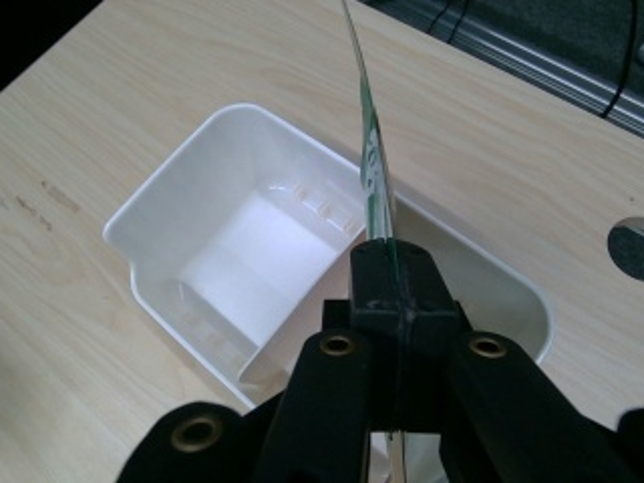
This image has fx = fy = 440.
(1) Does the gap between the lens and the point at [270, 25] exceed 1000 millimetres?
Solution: no
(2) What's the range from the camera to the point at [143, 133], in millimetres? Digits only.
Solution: 395
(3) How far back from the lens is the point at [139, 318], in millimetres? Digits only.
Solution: 337
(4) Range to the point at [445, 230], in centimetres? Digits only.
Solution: 23
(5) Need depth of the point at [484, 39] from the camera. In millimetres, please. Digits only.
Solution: 1144
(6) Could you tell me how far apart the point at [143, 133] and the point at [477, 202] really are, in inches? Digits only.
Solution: 12
